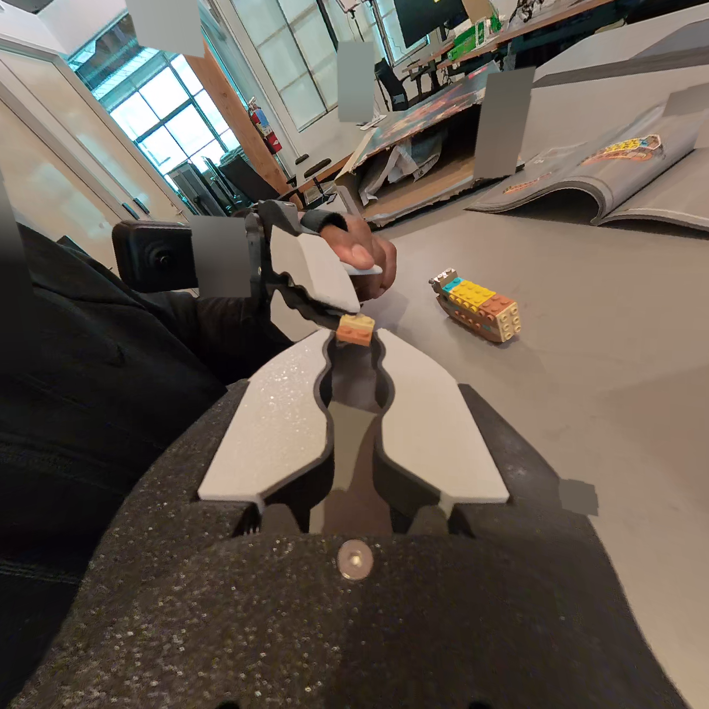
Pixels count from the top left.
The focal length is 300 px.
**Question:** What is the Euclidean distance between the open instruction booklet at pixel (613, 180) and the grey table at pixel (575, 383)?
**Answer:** 0.176 metres

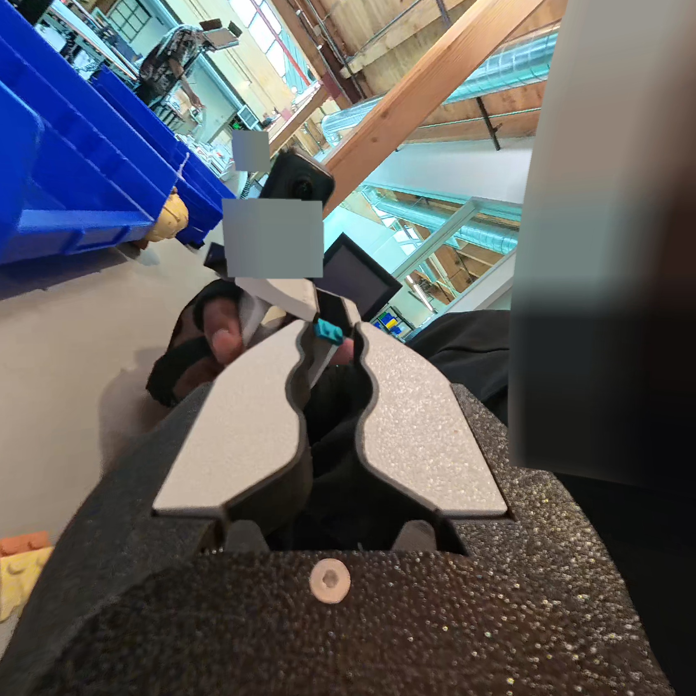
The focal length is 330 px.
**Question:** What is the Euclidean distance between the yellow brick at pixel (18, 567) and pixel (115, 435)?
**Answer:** 0.081 metres

